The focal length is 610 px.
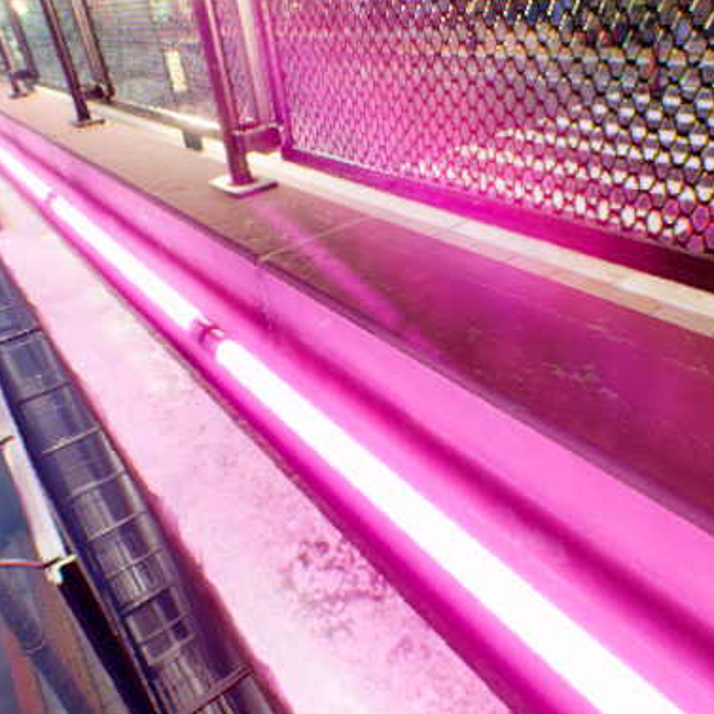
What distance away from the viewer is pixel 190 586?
528 cm

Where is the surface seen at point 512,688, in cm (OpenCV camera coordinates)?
(43, 90, 170)

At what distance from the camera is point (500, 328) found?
143cm

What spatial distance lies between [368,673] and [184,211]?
179 cm

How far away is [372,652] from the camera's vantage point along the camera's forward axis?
163cm

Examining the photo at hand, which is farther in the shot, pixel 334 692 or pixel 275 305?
pixel 275 305

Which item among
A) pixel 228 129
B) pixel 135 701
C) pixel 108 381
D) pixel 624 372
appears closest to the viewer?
pixel 624 372

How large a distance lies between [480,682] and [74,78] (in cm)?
443

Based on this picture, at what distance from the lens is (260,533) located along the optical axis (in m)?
2.01

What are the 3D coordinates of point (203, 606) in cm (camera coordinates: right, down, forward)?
(-123, 198, 495)

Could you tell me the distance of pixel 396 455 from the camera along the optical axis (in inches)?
66.5

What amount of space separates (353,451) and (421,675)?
24.0 inches

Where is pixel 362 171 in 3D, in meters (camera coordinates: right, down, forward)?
(0.02, -0.66, 2.12)

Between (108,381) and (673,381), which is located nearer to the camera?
(673,381)

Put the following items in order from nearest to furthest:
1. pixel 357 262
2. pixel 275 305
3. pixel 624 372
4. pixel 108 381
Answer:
pixel 624 372 < pixel 357 262 < pixel 275 305 < pixel 108 381

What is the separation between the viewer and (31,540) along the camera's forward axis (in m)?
10.7

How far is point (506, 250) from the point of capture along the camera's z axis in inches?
162

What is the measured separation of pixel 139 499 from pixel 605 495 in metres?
5.72

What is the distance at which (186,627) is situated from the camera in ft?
27.5

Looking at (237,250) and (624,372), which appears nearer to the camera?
(624,372)

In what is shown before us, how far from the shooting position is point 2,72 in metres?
7.51

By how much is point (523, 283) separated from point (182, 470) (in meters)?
1.44

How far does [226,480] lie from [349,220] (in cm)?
104
